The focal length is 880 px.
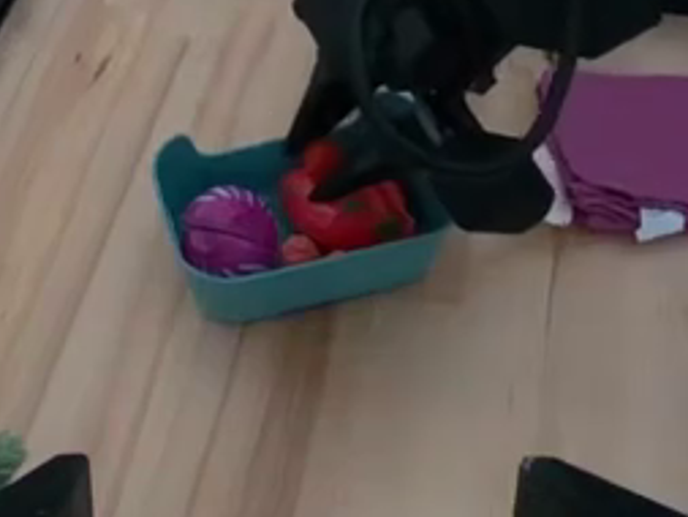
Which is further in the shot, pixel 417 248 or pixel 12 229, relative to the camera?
pixel 12 229

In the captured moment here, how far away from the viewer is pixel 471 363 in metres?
0.480

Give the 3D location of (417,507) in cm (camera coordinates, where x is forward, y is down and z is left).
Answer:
(43.0, 12.2, -3.5)

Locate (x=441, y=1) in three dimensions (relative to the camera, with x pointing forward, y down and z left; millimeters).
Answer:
(385, -105, -38)

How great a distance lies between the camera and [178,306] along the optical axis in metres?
0.484

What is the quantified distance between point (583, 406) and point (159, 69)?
34.1 centimetres

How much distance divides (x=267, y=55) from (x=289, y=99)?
1.65 inches

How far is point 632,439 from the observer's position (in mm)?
463

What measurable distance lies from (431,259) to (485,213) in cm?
9.3

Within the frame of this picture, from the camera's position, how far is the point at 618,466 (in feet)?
1.488

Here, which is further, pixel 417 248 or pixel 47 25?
pixel 47 25

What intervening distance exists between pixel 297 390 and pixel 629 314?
0.620 feet

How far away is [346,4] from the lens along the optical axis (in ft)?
1.188

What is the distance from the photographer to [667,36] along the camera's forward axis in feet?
2.107

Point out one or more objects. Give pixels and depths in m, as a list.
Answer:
- purple ball (229, 229): 0.465 m

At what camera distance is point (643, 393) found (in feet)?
1.572

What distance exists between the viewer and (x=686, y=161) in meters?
0.558

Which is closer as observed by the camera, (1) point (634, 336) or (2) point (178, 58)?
(1) point (634, 336)
